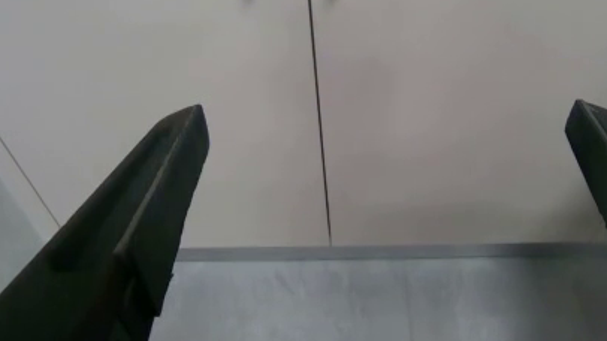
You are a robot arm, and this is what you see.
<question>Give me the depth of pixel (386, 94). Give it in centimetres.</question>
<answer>51.3 centimetres</answer>
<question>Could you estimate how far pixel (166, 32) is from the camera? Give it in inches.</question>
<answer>18.8 inches</answer>
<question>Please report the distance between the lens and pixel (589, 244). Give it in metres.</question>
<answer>0.743 metres</answer>
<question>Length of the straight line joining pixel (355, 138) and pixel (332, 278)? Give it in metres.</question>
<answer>0.313 metres</answer>
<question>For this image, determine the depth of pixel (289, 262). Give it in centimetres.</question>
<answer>81.7 centimetres</answer>
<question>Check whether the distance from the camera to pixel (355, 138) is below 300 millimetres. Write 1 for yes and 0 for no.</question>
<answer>0</answer>
